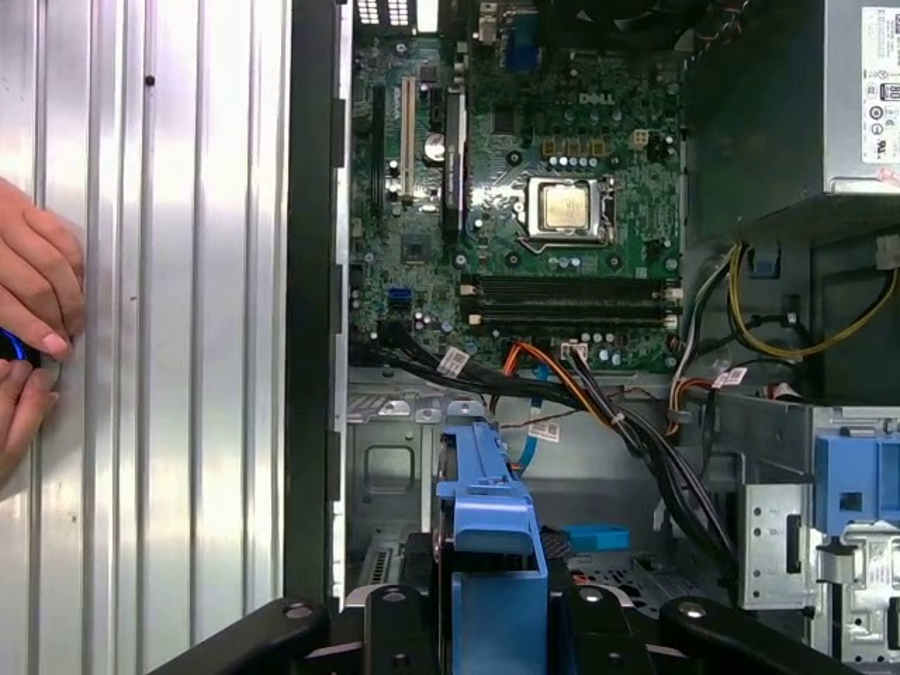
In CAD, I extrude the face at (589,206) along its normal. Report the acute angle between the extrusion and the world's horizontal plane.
83 deg
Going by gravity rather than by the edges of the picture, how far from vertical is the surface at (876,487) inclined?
88 deg
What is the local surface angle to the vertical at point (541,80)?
89 deg
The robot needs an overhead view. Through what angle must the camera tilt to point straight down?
3 deg
